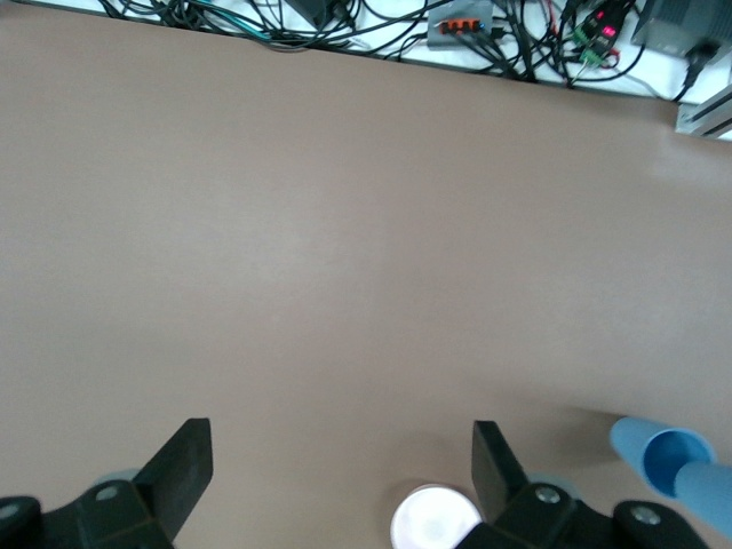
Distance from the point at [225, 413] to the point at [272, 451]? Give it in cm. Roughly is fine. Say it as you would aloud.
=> Nine centimetres.
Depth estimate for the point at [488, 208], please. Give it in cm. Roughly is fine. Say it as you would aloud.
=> Sixty-four centimetres.
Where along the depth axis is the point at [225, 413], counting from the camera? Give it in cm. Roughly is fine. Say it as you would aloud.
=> Sixty-six centimetres.
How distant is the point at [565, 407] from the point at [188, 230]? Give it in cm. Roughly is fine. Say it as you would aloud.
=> Sixty-one centimetres.
